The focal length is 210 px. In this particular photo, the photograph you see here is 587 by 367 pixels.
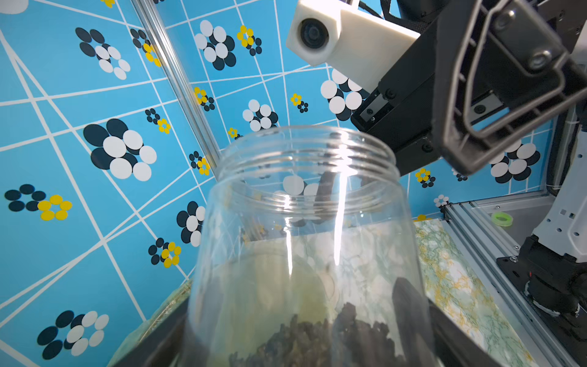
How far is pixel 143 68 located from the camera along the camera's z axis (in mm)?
504

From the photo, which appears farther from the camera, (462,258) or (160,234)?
(462,258)

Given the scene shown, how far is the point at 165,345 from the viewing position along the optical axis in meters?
0.062

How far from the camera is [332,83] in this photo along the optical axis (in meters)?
0.574

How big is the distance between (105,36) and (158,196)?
334 millimetres

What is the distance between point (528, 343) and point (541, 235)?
0.611ft

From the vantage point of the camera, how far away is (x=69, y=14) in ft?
1.237

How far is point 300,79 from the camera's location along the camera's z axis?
1.896ft

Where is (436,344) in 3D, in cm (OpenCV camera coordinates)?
(4.3, 5.2, 6.6)

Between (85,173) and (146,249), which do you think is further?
(146,249)

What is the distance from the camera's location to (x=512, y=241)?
52.5 cm

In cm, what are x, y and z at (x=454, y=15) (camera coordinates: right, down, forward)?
(5.8, -5.7, 7.9)

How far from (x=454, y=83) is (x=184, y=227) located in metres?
0.623

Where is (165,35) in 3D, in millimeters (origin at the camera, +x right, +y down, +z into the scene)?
(-371, -343, 549)

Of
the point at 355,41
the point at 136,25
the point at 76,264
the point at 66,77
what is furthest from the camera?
the point at 136,25

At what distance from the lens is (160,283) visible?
0.458m

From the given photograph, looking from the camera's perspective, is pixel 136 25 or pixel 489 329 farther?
pixel 136 25

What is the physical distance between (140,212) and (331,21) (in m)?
0.515

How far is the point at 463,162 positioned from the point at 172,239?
597 millimetres

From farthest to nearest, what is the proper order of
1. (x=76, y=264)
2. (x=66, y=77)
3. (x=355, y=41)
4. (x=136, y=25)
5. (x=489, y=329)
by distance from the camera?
1. (x=136, y=25)
2. (x=489, y=329)
3. (x=66, y=77)
4. (x=76, y=264)
5. (x=355, y=41)

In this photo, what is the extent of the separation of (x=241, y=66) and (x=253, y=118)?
0.136 m

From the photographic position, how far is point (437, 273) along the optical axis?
20.49 inches

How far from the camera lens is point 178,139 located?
1.886ft
